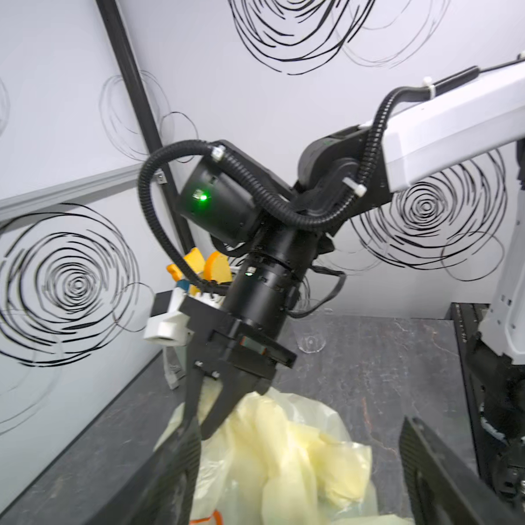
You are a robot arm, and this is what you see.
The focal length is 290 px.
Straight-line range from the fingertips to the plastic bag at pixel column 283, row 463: 0.102 meters.
